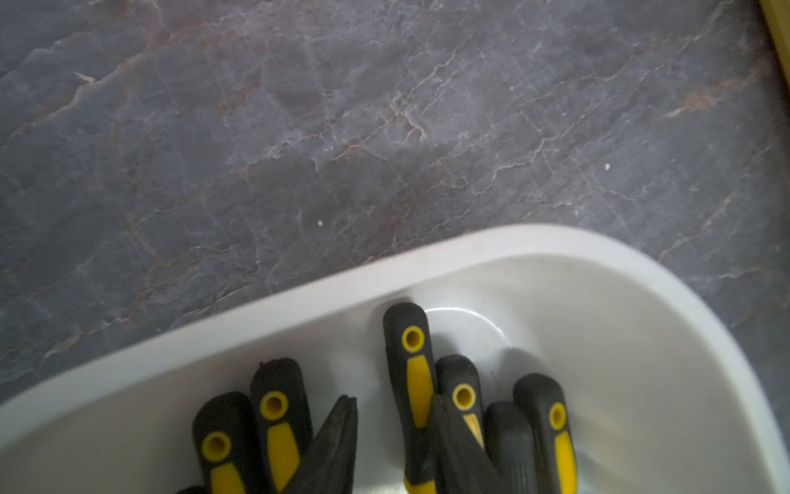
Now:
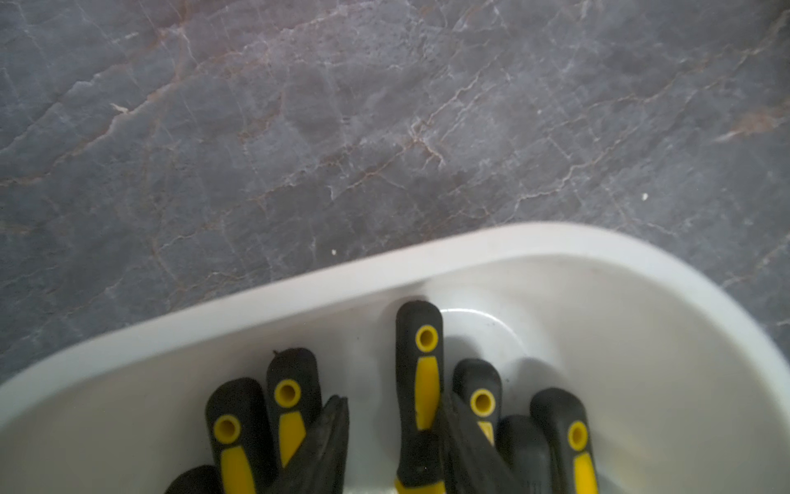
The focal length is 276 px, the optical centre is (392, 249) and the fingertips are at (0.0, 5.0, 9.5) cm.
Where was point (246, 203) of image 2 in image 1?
[228, 175]
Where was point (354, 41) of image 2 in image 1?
[333, 16]
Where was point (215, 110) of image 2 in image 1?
[192, 81]
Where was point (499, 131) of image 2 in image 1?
[476, 106]
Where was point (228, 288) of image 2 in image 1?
[212, 263]
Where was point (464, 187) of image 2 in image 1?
[445, 158]
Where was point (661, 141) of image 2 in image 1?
[619, 116]
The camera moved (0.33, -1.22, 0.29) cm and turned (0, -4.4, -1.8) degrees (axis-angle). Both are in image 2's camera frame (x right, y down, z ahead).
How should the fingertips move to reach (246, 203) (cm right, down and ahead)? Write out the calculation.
Same point in image 1: (228, 175)
Lens distortion: small, but non-square pixels can throw off triangulation
Depth ≈ 11.4 cm
Right of the camera = (x - centre x) × depth / focal length = (246 - 392) × 11.4 / 276 = -6.0 cm
Down from the camera = (y - centre y) × depth / focal length = (203 - 249) × 11.4 / 276 = -1.9 cm
Offset = (right, down, depth) - fingertips = (-6.0, -1.9, 11.4) - (0.0, 5.0, 9.5) = (-6.0, -6.9, 1.9) cm
Would the fingertips close on that exact spot? no
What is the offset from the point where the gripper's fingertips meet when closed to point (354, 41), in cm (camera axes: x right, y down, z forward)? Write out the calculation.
Same point in image 1: (333, 16)
Lens distortion: small, but non-square pixels can throw off triangulation
Depth ≈ 12.3 cm
Right of the camera ≈ -1.7 cm
Down from the camera ≈ -8.7 cm
Offset = (right, down, depth) - fingertips = (-1.7, -8.7, 12.3) - (0.0, 5.0, 9.5) = (-1.7, -13.7, 2.8) cm
Would the fingertips close on that exact spot? no
